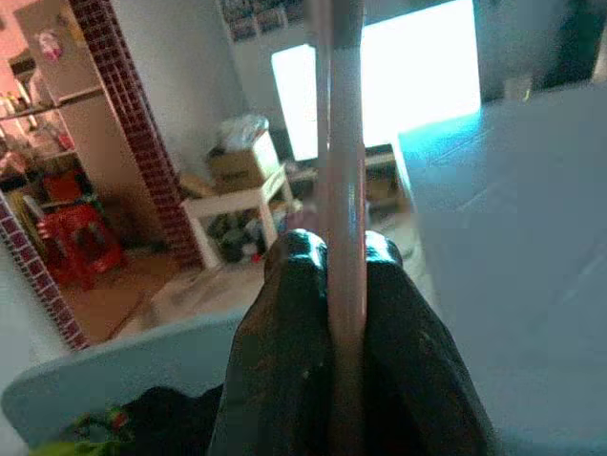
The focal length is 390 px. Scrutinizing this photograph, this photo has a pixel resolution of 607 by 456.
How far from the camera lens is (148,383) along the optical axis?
0.444m

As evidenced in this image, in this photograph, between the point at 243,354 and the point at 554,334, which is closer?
the point at 243,354

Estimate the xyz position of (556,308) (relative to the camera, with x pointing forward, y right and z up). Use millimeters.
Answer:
(180, 120, -38)

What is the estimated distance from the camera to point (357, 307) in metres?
0.063

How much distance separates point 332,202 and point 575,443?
0.134 meters

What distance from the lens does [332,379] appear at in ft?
0.200

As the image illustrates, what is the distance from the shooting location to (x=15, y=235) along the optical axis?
1.221m

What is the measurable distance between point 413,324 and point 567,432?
0.385 ft

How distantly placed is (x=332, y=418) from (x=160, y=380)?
0.443 metres

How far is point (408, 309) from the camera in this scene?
63 mm

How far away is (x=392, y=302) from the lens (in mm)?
64

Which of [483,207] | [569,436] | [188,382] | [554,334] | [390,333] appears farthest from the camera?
[188,382]

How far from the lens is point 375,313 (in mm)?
63

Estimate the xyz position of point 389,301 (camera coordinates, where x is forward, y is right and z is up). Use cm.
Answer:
(6.4, 1.4, -1.2)

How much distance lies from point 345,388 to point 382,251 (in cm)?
2.8

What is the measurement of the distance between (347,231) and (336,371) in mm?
23

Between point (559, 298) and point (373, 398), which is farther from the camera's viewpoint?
point (559, 298)

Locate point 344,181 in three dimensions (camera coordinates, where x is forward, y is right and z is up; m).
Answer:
(0.069, 0.007, 0.008)

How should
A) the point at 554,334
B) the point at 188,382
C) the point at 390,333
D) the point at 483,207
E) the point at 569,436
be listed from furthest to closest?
the point at 188,382 → the point at 483,207 → the point at 554,334 → the point at 569,436 → the point at 390,333

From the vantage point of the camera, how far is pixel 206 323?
1.459 ft

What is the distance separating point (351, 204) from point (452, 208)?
264 mm

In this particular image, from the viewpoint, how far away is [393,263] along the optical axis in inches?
2.89
